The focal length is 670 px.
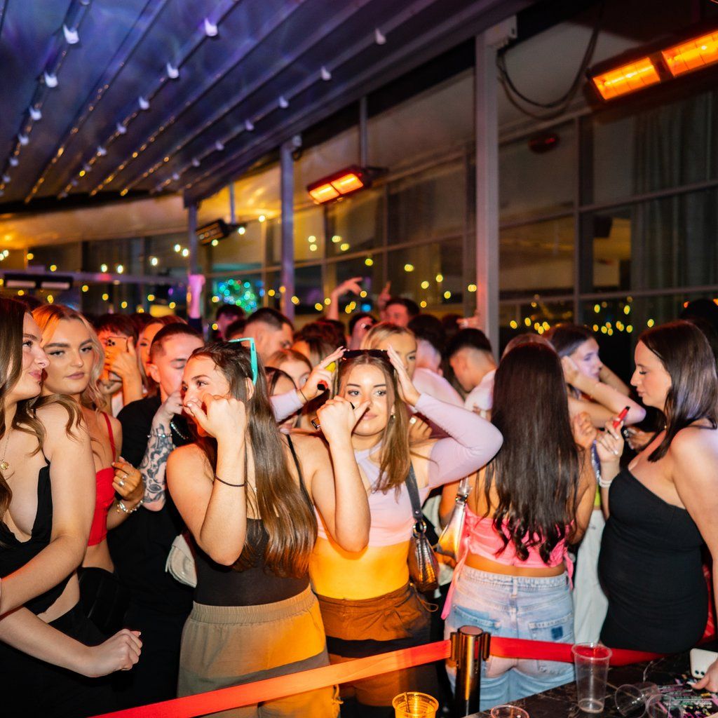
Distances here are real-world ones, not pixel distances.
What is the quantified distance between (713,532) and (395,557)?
983 mm

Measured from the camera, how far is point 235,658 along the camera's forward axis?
1.79 meters

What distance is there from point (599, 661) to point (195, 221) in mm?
10714

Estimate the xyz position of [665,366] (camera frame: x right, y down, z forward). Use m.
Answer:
(1.06, 0.03, 2.31)

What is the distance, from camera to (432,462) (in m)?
2.45

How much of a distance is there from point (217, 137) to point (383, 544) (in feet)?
23.0

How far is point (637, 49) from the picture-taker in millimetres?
3992

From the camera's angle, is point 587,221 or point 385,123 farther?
point 385,123

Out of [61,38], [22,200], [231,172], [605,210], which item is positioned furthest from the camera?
[22,200]

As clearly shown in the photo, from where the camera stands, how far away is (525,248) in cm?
706

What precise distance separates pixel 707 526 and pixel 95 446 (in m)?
2.02

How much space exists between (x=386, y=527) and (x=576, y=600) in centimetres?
125

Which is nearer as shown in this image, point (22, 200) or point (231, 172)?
point (231, 172)

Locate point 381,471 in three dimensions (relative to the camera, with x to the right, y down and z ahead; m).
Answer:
(0.08, 0.39, 2.29)

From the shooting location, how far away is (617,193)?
6125mm

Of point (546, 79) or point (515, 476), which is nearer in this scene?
point (515, 476)

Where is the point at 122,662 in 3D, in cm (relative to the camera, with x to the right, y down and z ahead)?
(-59, 76, 166)

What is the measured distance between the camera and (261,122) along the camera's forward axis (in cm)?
771

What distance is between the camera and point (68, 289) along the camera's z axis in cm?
1042

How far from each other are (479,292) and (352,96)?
2.80 meters

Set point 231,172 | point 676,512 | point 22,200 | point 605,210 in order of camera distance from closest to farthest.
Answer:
1. point 676,512
2. point 605,210
3. point 231,172
4. point 22,200

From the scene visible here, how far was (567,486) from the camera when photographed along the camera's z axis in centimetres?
232

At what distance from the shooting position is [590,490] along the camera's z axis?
7.89 ft
